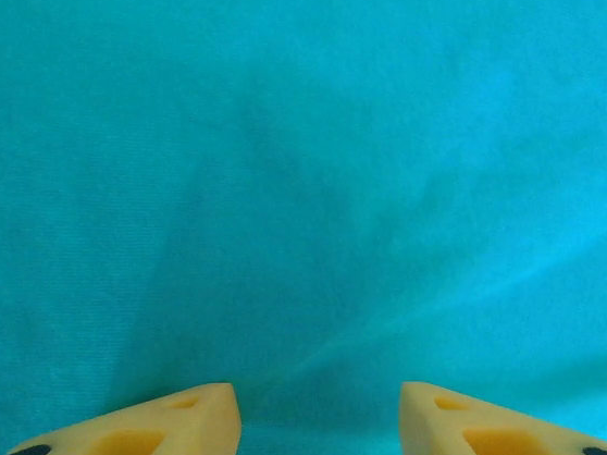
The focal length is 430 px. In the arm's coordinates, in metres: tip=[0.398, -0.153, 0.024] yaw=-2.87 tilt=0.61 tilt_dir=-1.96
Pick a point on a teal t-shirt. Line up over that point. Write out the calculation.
Teal t-shirt: at (313, 201)
Spot straight below the gripper: (303, 397)
Error right in the picture ~ 0.002 m
Error up in the picture ~ 0.046 m
Picture right, in the arm's axes = (cos(yaw), sin(yaw)) = (cos(-2.87), sin(-2.87)) = (-0.963, -0.268)
Picture up, in the arm's axes = (-sin(yaw), cos(yaw)) = (0.268, -0.963)
Move = error right * picture right + error up * picture up = 0.002 * (-0.963, -0.268) + 0.046 * (0.268, -0.963) = (0.010, -0.045) m
Target = tip + move = (0.398, -0.153) + (0.010, -0.045) = (0.408, -0.198) m
Length of the move = sqrt(0.010**2 + (-0.045)**2) = 0.046 m
Lined up to begin with (within 0.02 m)? 0.046 >= 0.02, so no
